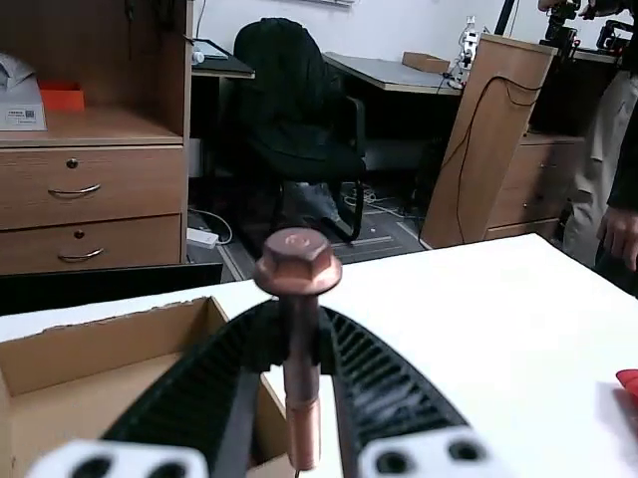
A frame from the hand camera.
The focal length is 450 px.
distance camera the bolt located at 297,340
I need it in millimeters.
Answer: 118
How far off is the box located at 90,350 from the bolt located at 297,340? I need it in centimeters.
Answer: 24.9
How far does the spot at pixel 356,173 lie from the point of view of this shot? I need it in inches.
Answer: 55.4
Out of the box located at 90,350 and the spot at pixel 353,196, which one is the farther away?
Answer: spot at pixel 353,196
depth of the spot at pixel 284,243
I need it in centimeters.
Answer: 10.9
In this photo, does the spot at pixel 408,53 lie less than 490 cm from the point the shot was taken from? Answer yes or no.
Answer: yes
